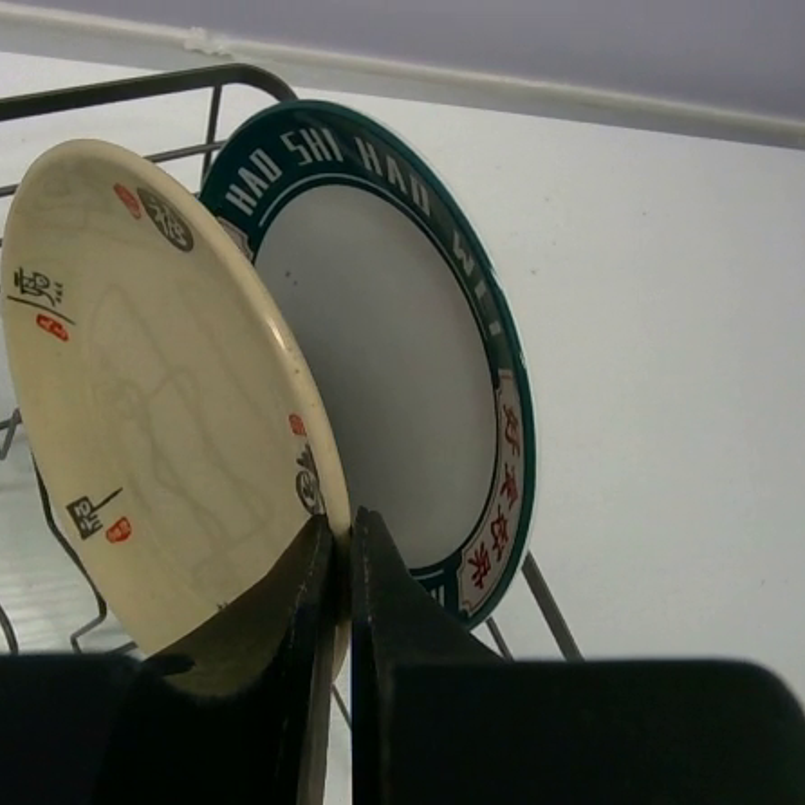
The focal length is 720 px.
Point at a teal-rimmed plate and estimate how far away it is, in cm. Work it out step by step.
Pixel: (374, 266)
Opposite edges: (281, 105), (516, 568)
Size in pixels = √((516 − 281)² + (568 − 105)²) = 519 px
Actual size ≈ 16.4 cm
Depth = focal length × actual size / size in pixels = 720 × 16.4 / 519 = 22.8 cm
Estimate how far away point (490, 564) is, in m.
0.221
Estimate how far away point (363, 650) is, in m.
0.082
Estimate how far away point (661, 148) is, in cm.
51.6
